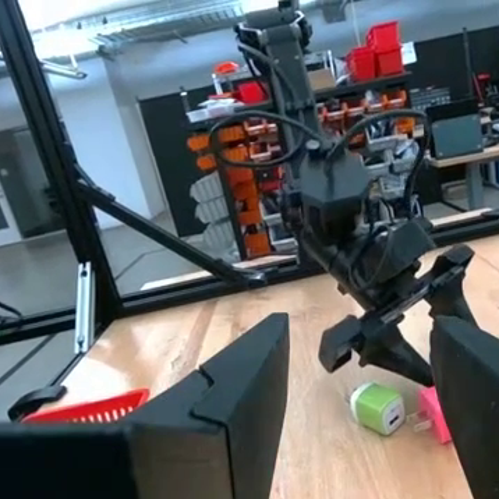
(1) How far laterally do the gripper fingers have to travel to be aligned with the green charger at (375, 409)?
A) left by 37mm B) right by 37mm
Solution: B)
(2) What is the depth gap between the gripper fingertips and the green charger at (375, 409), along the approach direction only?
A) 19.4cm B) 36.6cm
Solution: A)
